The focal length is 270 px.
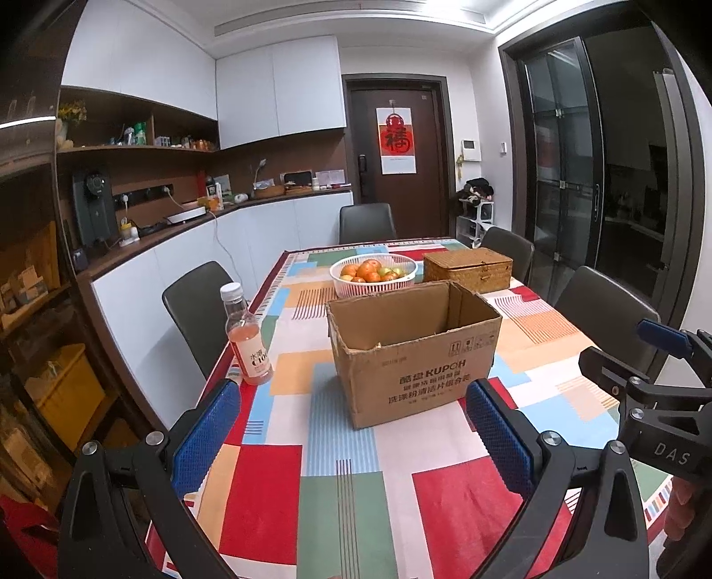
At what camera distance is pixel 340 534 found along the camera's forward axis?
0.235m

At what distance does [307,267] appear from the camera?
3.635 ft

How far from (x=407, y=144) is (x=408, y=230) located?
876mm

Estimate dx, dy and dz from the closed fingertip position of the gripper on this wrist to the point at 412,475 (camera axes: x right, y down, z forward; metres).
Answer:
(0.079, 0.192, 0.173)

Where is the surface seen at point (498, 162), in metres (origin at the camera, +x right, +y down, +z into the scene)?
(1.232, -1.187, 1.862)

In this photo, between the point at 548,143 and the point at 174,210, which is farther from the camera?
the point at 174,210

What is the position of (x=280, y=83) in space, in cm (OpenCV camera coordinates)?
(-56.2, -169.7, 155.9)

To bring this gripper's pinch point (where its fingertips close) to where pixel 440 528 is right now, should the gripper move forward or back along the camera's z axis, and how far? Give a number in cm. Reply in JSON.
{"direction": "forward", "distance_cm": 9.6}

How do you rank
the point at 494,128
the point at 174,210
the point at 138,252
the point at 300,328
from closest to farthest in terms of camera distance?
1. the point at 300,328
2. the point at 138,252
3. the point at 174,210
4. the point at 494,128

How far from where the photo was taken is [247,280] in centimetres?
203.1

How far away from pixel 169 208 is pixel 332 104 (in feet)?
4.682

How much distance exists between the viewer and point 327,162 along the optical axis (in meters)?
2.139

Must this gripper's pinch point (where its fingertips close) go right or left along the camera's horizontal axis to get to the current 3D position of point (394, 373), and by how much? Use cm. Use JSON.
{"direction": "right", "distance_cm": 5.3}

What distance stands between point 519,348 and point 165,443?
0.610m

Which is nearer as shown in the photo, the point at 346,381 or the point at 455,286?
the point at 346,381

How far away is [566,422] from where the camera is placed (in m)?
0.313

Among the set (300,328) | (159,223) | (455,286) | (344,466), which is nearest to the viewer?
(344,466)

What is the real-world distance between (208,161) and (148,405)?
215.8cm

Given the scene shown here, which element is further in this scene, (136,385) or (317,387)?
(136,385)

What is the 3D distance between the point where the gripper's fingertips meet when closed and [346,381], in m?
0.232

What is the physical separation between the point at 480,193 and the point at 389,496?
2.442 m

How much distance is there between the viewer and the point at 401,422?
1.280 ft

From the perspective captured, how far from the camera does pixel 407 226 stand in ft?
8.619

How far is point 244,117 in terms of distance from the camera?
5.448 ft

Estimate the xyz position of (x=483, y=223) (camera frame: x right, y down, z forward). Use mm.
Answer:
(1132, -689, 2111)

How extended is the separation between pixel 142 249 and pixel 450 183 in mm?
2439

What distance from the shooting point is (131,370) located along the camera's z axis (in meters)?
0.734
